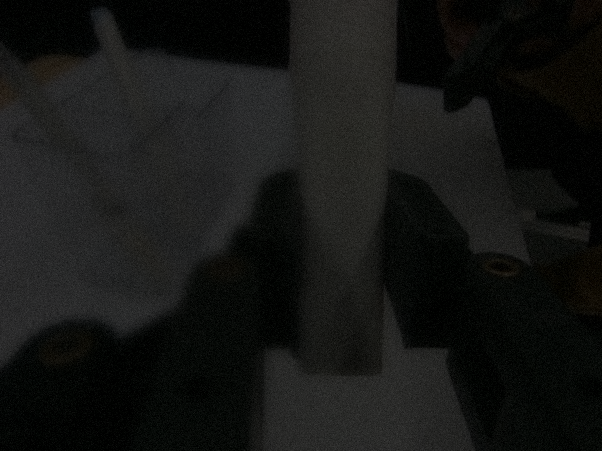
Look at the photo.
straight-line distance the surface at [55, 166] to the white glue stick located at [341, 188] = 16.9 cm
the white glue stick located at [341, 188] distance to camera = 8.5 cm
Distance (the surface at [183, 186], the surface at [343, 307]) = 17.5 cm
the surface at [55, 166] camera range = 19.7 cm
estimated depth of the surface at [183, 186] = 24.4 cm
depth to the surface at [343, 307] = 9.3 cm
